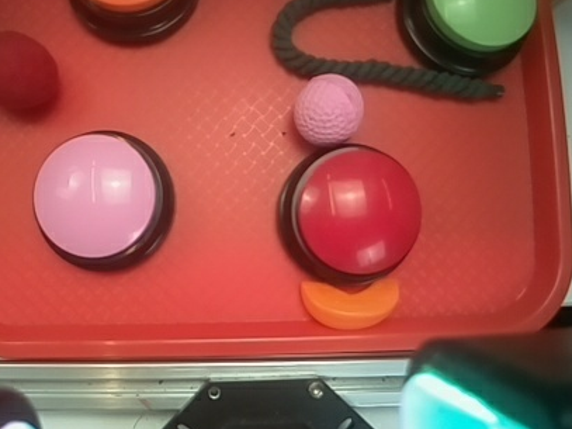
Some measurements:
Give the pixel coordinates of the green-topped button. 474,2
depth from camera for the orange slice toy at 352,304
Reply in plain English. Roughly 28.2 cm.
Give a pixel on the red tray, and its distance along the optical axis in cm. 219,314, 28.3 cm
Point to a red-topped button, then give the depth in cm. 357,210, 26.5 cm
